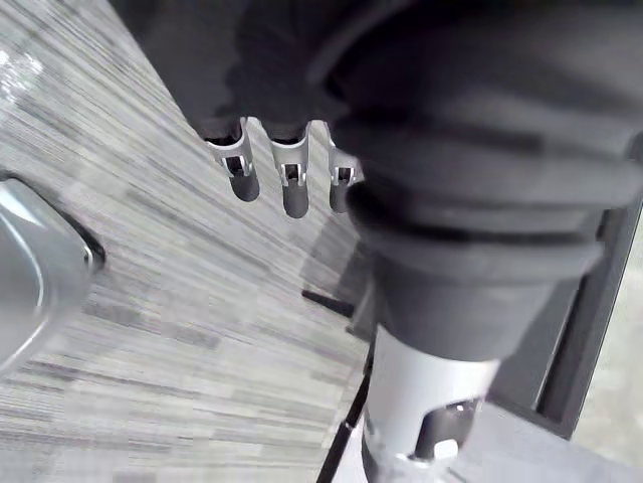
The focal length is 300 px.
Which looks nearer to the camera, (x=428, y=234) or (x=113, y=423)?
(x=428, y=234)

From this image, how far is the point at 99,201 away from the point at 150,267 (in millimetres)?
137

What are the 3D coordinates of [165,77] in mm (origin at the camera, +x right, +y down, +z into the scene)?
(-49, -51, 90)

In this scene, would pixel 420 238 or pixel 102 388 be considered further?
pixel 102 388

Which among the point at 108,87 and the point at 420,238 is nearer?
the point at 420,238

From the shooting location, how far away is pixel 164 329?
1.995ft

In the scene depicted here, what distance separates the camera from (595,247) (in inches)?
2.39

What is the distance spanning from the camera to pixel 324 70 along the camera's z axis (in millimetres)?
65

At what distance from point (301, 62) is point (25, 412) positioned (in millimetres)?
724

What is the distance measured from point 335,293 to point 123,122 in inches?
24.49

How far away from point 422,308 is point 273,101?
0.073 metres

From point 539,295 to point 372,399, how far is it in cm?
5.8

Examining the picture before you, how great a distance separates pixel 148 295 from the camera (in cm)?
57.8

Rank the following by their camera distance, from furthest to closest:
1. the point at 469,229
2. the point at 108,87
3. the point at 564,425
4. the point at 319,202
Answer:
1. the point at 319,202
2. the point at 108,87
3. the point at 564,425
4. the point at 469,229

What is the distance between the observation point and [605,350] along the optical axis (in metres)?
0.349

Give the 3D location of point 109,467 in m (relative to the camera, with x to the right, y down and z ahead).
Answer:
(-0.437, 0.422, 0.597)

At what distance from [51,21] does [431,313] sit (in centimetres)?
64.7

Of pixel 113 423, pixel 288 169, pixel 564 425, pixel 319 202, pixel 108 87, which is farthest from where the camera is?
pixel 319 202

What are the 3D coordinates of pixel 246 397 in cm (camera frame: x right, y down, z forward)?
(-21.2, 36.6, 76.8)

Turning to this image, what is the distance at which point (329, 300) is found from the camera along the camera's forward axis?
87.9cm

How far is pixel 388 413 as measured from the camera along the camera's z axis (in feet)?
0.292

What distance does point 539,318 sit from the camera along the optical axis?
1.310 ft

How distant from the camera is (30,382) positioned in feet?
1.616
